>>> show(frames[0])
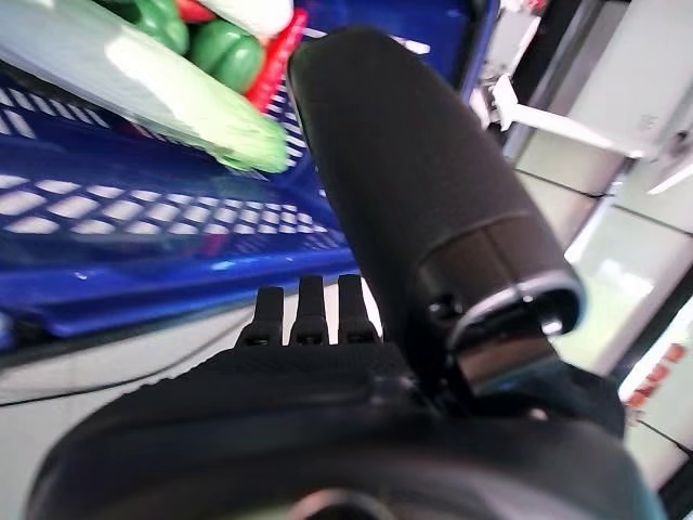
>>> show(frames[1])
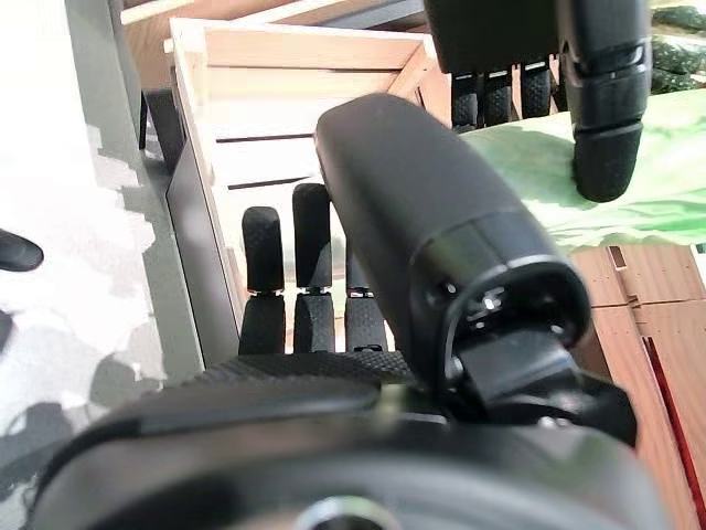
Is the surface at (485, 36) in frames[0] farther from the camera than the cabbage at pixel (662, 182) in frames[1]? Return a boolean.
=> True
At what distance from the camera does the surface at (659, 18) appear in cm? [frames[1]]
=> Roughly 26.7 centimetres.
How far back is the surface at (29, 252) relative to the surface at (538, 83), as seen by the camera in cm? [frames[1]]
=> Roughly 31.9 centimetres.
